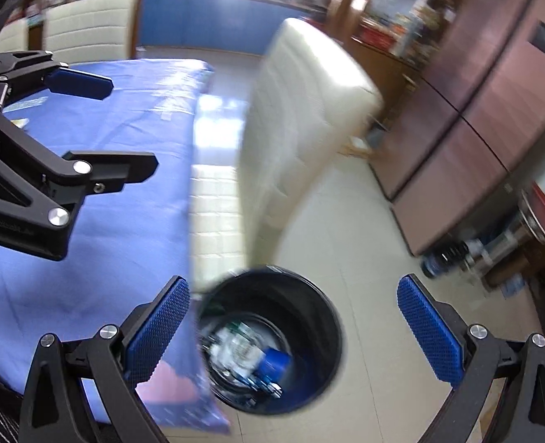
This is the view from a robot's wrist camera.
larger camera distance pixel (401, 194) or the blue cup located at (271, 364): pixel (401, 194)
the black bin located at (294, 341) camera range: 49cm
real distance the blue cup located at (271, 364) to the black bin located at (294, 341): 7cm
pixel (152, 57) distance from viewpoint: 218cm
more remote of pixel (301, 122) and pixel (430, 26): pixel (430, 26)
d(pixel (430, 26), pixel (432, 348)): 217cm
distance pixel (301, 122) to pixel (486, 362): 32cm
